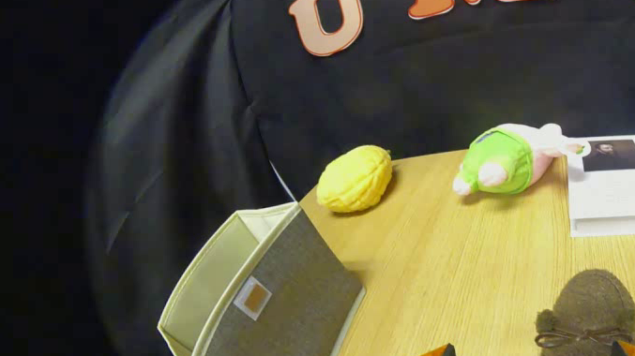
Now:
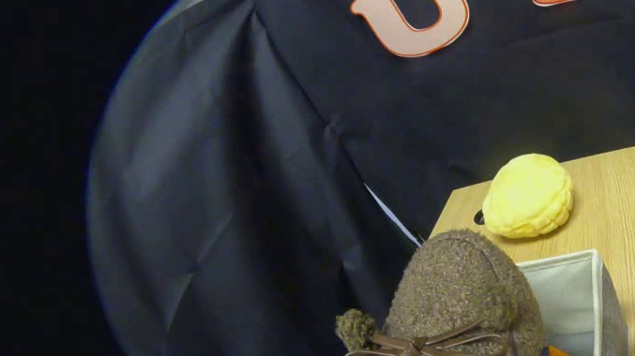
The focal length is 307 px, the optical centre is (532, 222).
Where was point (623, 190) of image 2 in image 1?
[433, 183]
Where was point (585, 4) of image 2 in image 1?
[452, 16]
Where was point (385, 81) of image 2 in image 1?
[301, 72]
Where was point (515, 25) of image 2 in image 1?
[396, 34]
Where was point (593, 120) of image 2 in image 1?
[448, 122]
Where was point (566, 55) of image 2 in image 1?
[431, 62]
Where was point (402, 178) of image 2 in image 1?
[300, 158]
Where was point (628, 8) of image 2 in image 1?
[490, 20]
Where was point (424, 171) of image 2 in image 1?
[319, 154]
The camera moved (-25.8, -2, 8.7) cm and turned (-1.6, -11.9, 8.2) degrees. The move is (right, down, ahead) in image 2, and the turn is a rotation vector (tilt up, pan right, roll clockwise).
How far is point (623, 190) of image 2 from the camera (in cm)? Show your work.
In image 1: (433, 183)
Lens distortion: too large to triangulate
Depth: about 54.6 cm
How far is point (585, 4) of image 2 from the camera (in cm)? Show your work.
In image 1: (452, 16)
Lens distortion: too large to triangulate
Depth: about 48.0 cm
